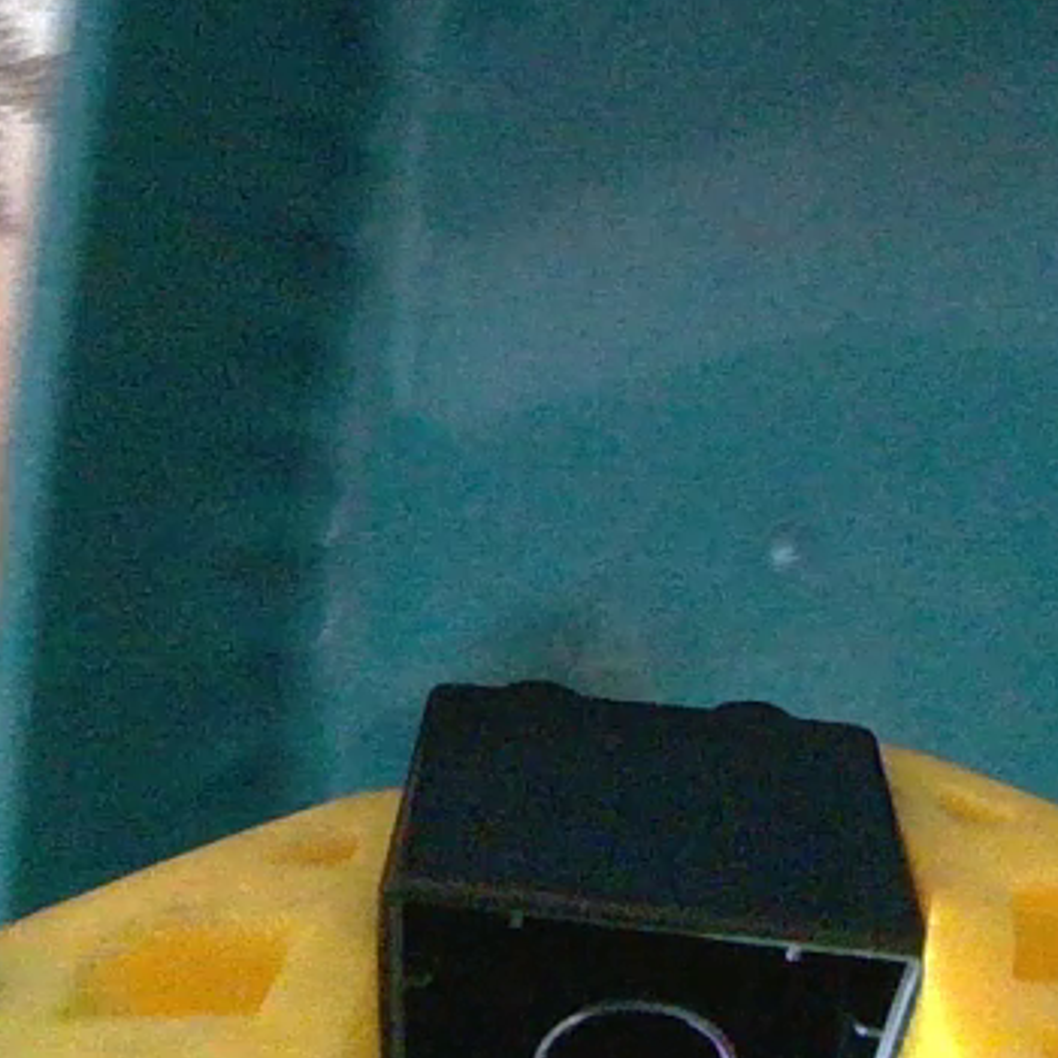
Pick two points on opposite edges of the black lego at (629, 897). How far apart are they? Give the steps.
True span ≈ 3.1 cm
Edges: (382, 897), (917, 897)
Span in pixels = 917 − 382 = 535 px
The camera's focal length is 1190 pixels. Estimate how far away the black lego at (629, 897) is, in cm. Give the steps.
Depth = focal length × true span ÷ span in pixels = 1190 × 3.1 ÷ 535 = 6.9 cm
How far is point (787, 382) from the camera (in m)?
0.174
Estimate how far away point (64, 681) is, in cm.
12.5
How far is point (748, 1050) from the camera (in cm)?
6.8
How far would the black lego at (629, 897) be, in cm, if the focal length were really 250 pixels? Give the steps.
Depth = focal length × true span ÷ span in pixels = 250 × 3.1 ÷ 535 = 1.4 cm
